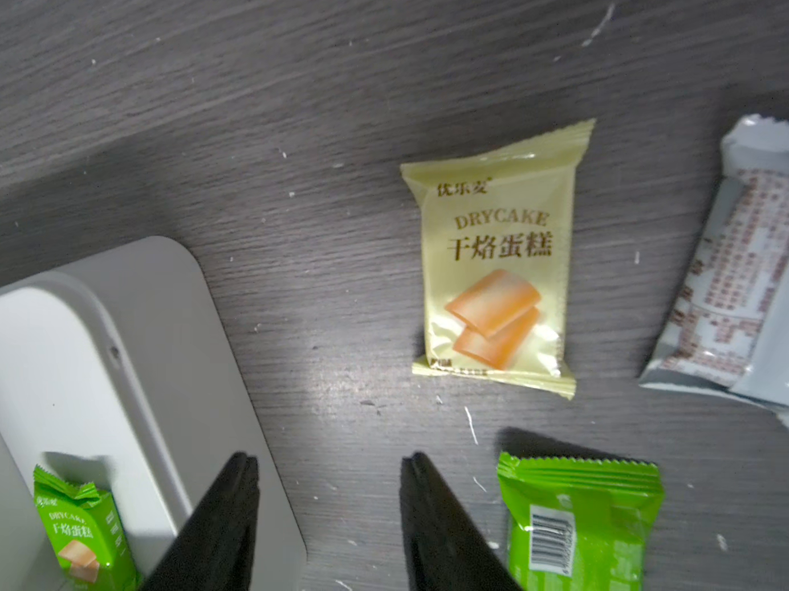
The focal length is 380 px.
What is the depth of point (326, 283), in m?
0.158
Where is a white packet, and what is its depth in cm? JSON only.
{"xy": [779, 336], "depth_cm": 10.8}
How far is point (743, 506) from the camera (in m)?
0.136
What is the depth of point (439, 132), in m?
0.132
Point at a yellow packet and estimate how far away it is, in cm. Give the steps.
Pixel: (494, 200)
Edge pixels: (481, 376), (497, 149)
Apparent size = √((497 − 481)² + (376 − 149)²) = 228 px
Actual size ≈ 7.1 cm
Distance = focal length × actual size ÷ apparent size = 380 × 7.1 ÷ 228 = 11.8 cm
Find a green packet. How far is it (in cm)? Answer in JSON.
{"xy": [585, 507], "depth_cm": 14.1}
